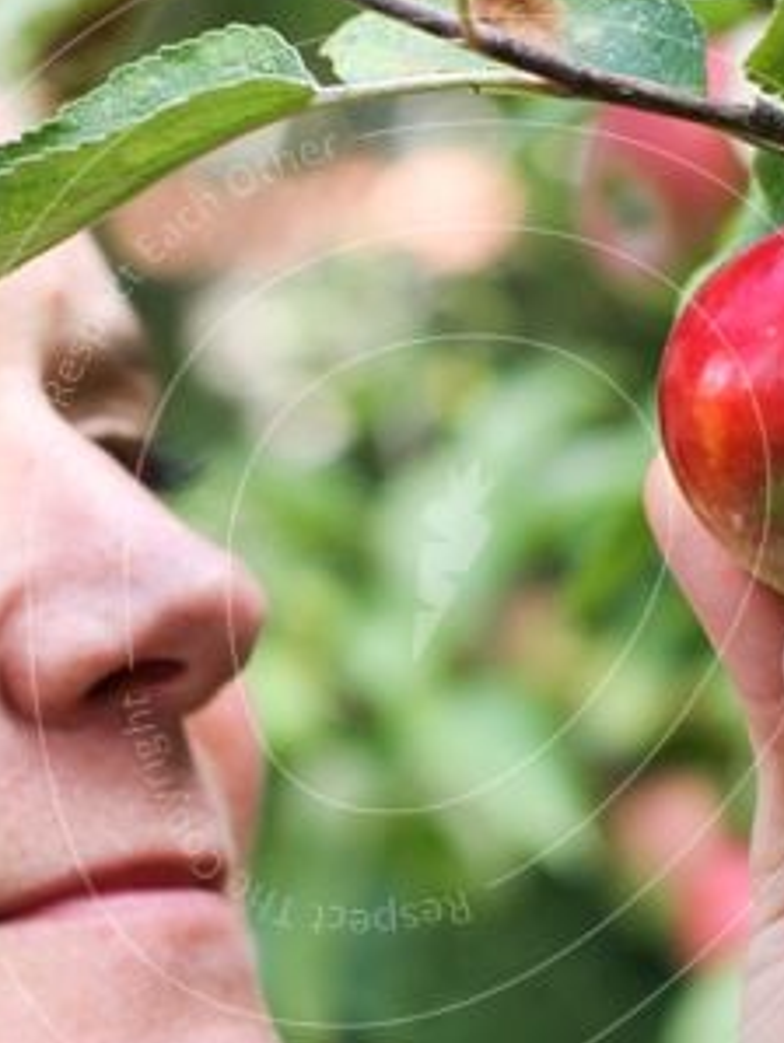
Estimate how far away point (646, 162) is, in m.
0.952
